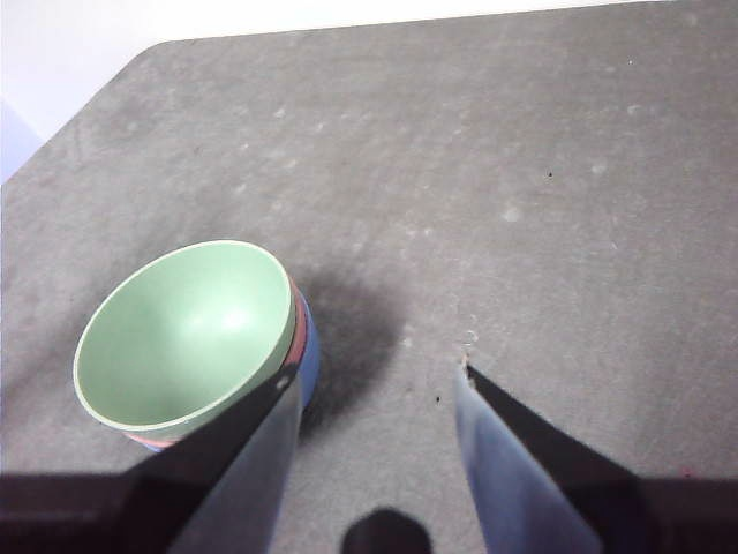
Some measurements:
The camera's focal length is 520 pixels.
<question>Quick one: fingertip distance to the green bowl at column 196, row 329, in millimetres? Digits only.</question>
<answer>333</answer>
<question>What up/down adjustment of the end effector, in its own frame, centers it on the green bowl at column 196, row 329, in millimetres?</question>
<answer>down by 125</answer>
